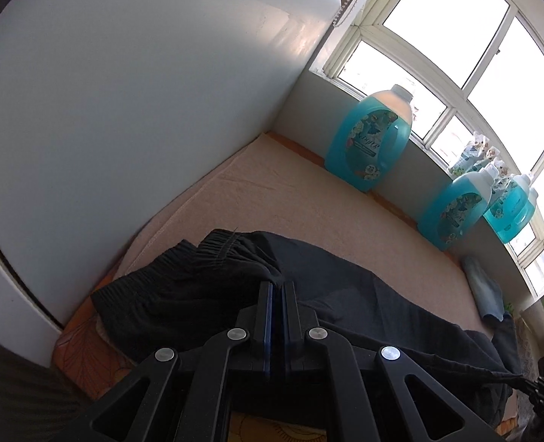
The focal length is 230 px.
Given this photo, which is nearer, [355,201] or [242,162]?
[242,162]

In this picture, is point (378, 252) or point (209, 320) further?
point (378, 252)

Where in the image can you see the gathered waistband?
(220, 249)

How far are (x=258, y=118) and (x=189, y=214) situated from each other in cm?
26.0

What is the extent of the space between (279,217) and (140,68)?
0.26 metres

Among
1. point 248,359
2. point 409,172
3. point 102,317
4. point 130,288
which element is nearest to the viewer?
point 248,359

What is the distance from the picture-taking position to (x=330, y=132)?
0.56 m

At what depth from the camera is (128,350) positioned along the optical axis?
12.6 cm

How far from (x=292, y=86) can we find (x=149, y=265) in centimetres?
50.5

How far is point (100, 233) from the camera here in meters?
0.14

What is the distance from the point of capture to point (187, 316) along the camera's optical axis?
0.14 m

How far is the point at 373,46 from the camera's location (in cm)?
90.5

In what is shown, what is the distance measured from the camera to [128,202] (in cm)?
16.9

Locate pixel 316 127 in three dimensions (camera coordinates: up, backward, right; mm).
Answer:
(240, -560, 114)

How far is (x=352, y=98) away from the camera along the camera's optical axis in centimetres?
49.1

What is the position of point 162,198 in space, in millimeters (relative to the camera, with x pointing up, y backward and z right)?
(25, -229, -117)

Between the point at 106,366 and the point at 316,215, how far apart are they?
341 mm

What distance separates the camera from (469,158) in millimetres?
573
